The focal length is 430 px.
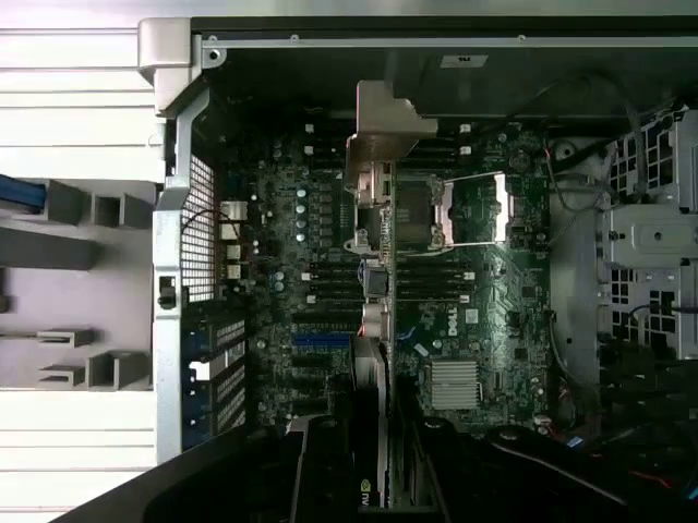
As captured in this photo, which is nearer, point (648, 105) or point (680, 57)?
point (680, 57)

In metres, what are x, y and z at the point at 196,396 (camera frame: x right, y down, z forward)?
(-0.103, 0.088, 0.291)

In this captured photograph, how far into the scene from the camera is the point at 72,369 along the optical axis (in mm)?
400

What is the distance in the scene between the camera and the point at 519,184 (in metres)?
0.405

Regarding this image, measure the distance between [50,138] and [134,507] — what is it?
1.571ft

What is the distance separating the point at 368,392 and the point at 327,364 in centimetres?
26.8

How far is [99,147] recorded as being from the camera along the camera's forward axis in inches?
16.91

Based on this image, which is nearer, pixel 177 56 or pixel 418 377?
pixel 177 56

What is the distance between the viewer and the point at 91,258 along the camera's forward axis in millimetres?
420

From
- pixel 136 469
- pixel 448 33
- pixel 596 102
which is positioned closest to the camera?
pixel 448 33

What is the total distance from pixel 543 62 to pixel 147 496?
12.61 inches

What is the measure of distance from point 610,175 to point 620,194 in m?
0.024

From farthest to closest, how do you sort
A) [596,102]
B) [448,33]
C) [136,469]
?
[136,469] > [596,102] > [448,33]

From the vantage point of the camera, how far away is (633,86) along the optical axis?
1.064ft

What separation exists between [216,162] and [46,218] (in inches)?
6.49

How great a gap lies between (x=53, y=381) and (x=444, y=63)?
43.3 centimetres

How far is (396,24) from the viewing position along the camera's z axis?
25.8 cm

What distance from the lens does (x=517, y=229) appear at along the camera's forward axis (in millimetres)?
398

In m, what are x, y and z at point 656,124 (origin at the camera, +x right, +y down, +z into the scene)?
(0.259, -0.120, 0.357)

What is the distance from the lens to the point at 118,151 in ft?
1.407

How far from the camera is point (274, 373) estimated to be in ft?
1.325

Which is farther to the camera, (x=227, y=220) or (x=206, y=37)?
(x=227, y=220)

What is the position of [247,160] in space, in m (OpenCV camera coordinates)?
(-0.096, -0.101, 0.408)
